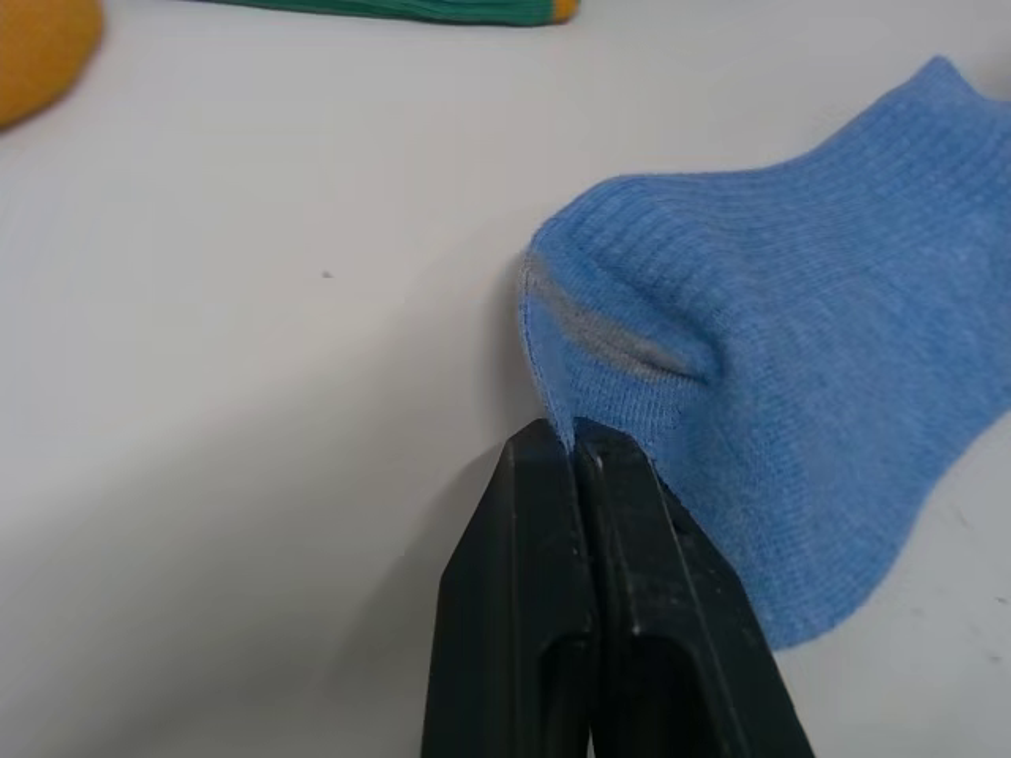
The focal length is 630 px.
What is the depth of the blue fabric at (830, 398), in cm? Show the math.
True span ≈ 8.0 cm
Endpoints: (746, 171), (891, 562)
Apparent span = √((891 - 746)² + (562 - 171)²) = 417 px
Distance from the camera = focal length × true span / apparent span = 630 × 8.0 / 417 = 12.1 cm
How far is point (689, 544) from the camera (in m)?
0.067
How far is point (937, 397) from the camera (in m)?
0.120
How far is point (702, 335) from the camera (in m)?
0.105
